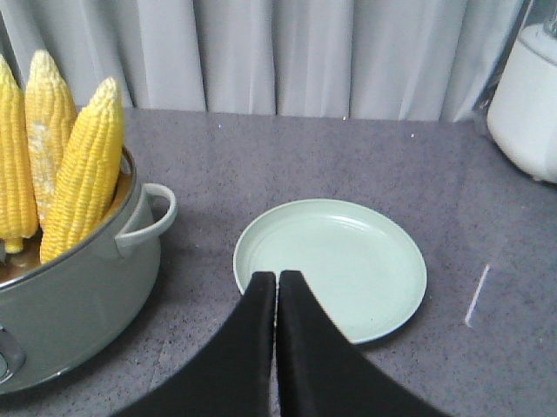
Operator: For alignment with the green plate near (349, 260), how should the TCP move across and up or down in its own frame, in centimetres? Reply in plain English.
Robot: You'd move 8.0 centimeters to the right and 16.9 centimeters down.
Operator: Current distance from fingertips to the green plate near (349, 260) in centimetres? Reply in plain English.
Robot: Roughly 36.8 centimeters.
